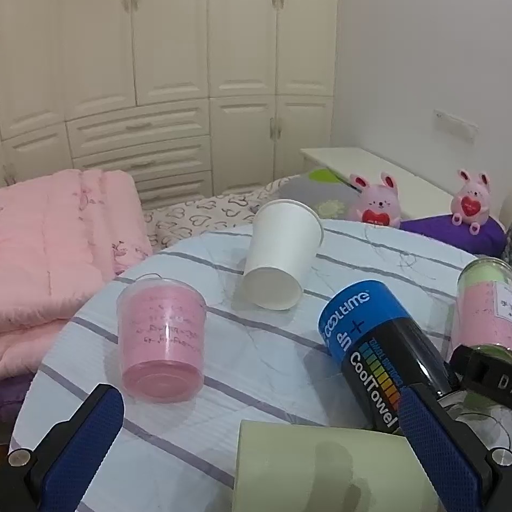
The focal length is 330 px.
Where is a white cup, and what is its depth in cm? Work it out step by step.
Location: (288, 229)
Edge pixels: (250, 243), (310, 266)
Size in the image = sqrt((310 - 250)^2 + (266 - 243)^2) = 64 px
Physical size: about 5.5 cm
Depth = focal length * physical size / size in the image = 330 * 5.5 / 64 = 28.4 cm
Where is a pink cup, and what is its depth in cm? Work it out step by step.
Location: (162, 314)
Edge pixels: (161, 278), (161, 402)
Size in the image = 402 - 278 = 124 px
Physical size: about 8.6 cm
Depth = focal length * physical size / size in the image = 330 * 8.6 / 124 = 22.9 cm
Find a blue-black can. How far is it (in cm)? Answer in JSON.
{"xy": [380, 348], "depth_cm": 19.2}
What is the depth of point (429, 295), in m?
0.31
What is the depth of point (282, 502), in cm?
10.8
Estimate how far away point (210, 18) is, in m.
1.28
